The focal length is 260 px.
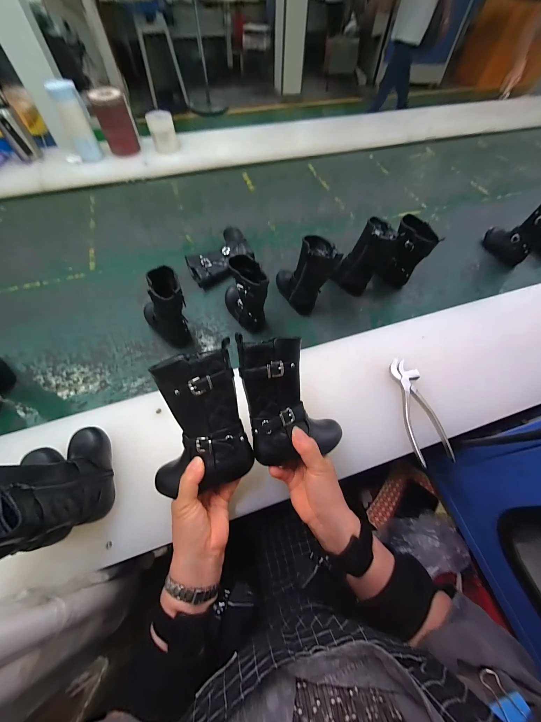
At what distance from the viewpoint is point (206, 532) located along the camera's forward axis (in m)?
0.298

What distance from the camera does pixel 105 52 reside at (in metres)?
1.417

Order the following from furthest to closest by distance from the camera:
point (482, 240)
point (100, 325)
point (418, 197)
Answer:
point (418, 197)
point (482, 240)
point (100, 325)

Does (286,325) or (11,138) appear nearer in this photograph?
(286,325)

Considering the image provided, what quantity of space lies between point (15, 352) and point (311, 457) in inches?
26.84

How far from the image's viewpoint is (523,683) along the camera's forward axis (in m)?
0.217

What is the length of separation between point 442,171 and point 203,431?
1421 millimetres

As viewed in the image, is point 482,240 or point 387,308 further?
point 482,240

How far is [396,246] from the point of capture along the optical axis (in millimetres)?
617

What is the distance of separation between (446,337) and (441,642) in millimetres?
499

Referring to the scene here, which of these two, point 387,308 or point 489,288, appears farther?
point 489,288

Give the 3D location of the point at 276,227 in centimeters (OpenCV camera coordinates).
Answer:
(1.9, -41.8, 81.2)

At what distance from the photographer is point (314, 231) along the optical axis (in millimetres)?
803

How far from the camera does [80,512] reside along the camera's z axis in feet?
1.049

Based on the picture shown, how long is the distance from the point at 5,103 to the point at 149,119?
407mm

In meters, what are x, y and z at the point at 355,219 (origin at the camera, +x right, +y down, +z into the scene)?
(0.278, -0.465, 0.851)

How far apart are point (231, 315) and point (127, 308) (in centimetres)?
26.4

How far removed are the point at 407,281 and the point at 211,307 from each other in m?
0.515

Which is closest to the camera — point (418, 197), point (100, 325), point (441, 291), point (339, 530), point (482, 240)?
point (339, 530)

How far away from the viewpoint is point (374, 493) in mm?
643

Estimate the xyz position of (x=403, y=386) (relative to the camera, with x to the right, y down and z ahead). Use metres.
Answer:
(0.246, 0.047, 0.478)

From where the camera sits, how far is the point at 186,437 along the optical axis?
33.0 cm

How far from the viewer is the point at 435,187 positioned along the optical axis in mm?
1025
